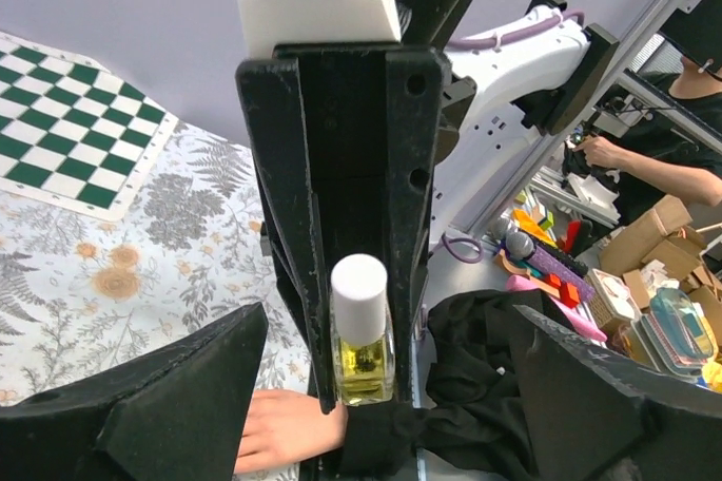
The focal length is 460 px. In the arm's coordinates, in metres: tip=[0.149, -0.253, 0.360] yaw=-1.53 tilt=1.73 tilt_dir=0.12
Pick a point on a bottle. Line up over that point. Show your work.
Bottle: pixel (362, 342)
Going straight down, the gripper lands at: (381, 315)
Gap right in the picture ≈ -0.004 m
Gap up in the picture ≈ -0.009 m
Picture right, in the arm's axes = (cos(yaw), sin(yaw)) = (cos(-1.53), sin(-1.53)) = (0.041, -0.999)
Picture up, in the arm's axes = (-sin(yaw), cos(yaw)) = (0.999, 0.041)
Move = gap right · picture right + gap up · picture up = -0.004 · (0.041, -0.999) + (-0.009) · (0.999, 0.041) = (-0.009, 0.004) m
Target = tip + move = (0.149, -0.253) + (-0.009, 0.004) = (0.140, -0.249) m
Length of the move = √((-0.009)² + 0.004²) = 0.010 m
Lined up to begin with (within 0.02 m)? 0.010 < 0.02, so yes
